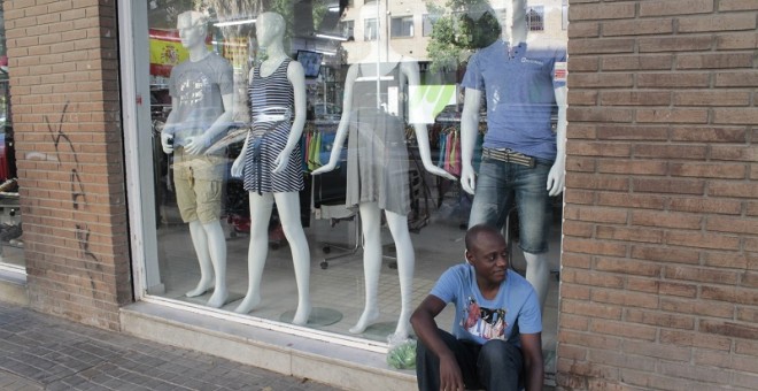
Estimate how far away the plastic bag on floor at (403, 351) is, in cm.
380.7
